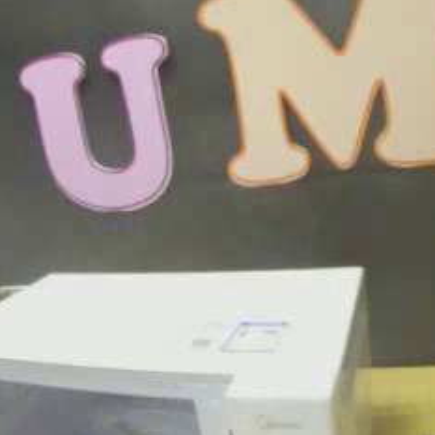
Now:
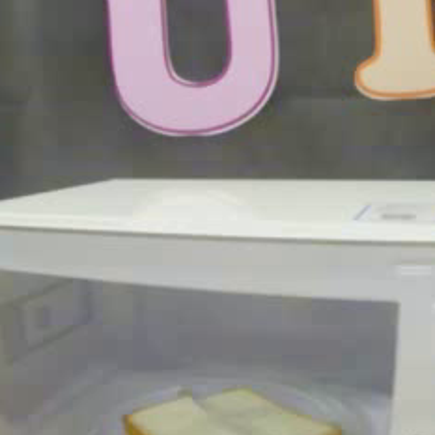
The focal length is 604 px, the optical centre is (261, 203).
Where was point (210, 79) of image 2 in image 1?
[123, 166]
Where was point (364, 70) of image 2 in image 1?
[235, 163]
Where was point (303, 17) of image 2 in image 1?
[186, 116]
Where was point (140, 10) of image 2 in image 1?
[60, 108]
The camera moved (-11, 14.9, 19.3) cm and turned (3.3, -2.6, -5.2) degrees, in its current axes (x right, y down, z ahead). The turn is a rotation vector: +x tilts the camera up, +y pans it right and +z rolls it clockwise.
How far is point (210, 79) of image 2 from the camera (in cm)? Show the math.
Match in image 1: (123, 166)
Lens distortion: too large to triangulate
Depth by eye ≈ 74.7 cm
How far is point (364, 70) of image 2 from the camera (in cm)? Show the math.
Match in image 1: (235, 163)
Lens distortion: too large to triangulate
Depth by eye ≈ 67.3 cm
